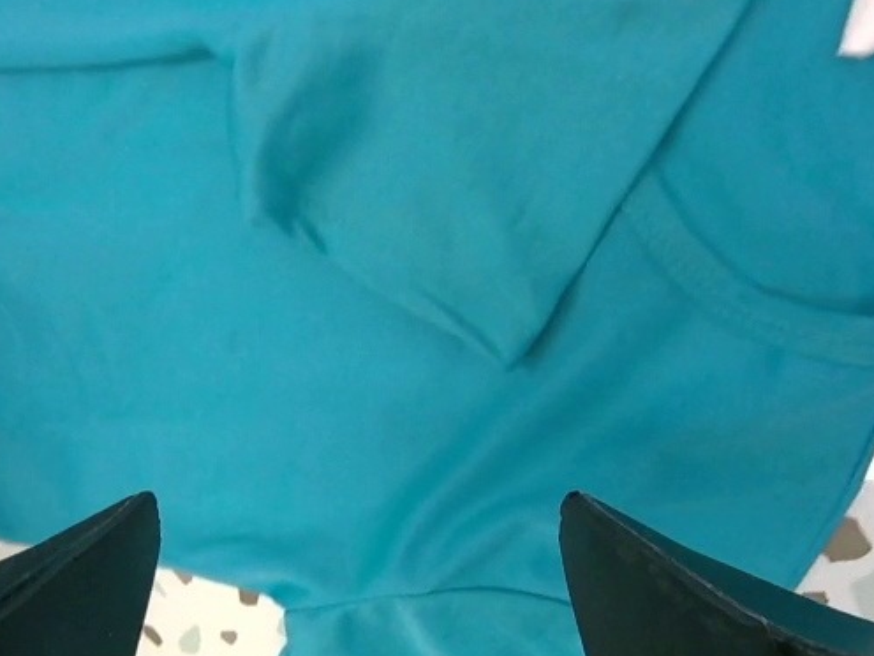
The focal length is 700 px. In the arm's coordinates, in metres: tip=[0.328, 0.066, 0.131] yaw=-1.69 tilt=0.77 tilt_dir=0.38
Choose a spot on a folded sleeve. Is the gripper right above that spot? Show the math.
Folded sleeve: pixel (492, 203)
Where the gripper would land: (498, 409)
Error right in the picture ≈ -0.003 m
Error up in the picture ≈ 0.072 m
Picture right, in the arm's axes = (cos(yaw), sin(yaw)) = (cos(-1.69), sin(-1.69)) = (-0.119, -0.993)
Picture up, in the arm's axes = (-sin(yaw), cos(yaw)) = (0.993, -0.119)
Move = error right × picture right + error up × picture up = -0.003 × (-0.119, -0.993) + 0.072 × (0.993, -0.119) = (0.072, -0.006) m
Target = tip + move = (0.328, 0.066) + (0.072, -0.006) = (0.400, 0.060) m
Length of the move = √(0.072² + (-0.006)²) = 0.072 m
Lined up (within 0.02 m)? 0.072 ≥ 0.02, so no
